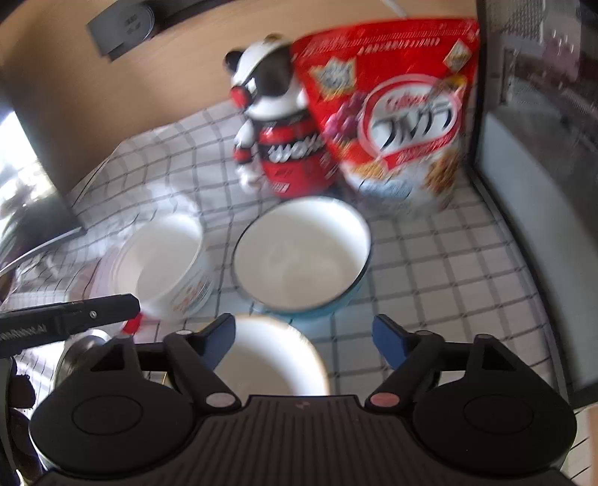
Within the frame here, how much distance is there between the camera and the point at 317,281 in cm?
32.9

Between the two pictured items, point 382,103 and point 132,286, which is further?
point 132,286

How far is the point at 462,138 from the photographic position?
298 millimetres

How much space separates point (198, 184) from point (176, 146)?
82 millimetres

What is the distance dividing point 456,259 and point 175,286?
0.323 metres

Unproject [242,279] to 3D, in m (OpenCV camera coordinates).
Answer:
(-0.062, 0.029, 0.282)

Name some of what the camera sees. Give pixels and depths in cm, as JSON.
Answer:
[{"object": "white paper bowl", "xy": [164, 265], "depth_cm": 37.9}, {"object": "steel bowl", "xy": [80, 349], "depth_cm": 28.1}]

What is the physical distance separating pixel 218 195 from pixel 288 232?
16.3 cm

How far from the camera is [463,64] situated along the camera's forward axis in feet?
0.740

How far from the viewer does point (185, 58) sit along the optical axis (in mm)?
301

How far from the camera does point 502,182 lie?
28.2 centimetres

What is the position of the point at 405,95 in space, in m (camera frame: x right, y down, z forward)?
(0.110, -0.167, 0.254)

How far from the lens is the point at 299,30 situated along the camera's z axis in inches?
11.06

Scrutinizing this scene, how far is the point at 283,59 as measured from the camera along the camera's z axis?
22.2cm

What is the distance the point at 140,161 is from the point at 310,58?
35.4 centimetres

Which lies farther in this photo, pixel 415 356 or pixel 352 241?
pixel 352 241

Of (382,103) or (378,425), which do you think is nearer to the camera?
(378,425)

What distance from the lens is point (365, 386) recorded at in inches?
9.63
